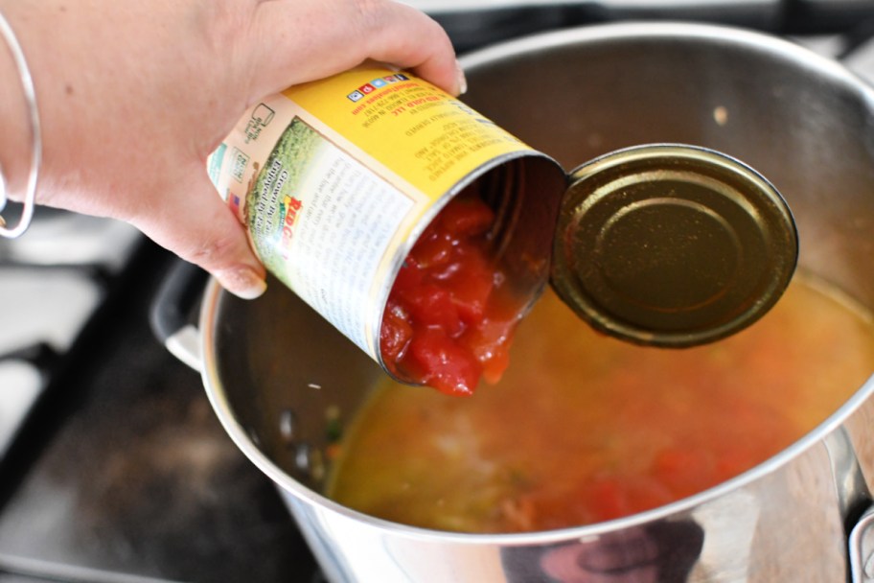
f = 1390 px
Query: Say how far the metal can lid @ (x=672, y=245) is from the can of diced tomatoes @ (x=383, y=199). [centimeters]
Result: About 12.4 cm.
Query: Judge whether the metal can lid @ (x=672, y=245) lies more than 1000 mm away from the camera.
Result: No.
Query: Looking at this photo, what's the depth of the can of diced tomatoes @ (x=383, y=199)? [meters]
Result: Around 0.370 m.
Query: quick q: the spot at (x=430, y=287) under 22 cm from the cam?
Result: No.
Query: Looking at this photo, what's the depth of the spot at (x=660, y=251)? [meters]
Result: That's 0.455 m.
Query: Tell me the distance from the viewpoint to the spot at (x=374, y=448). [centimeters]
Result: Its depth is about 55.3 cm.
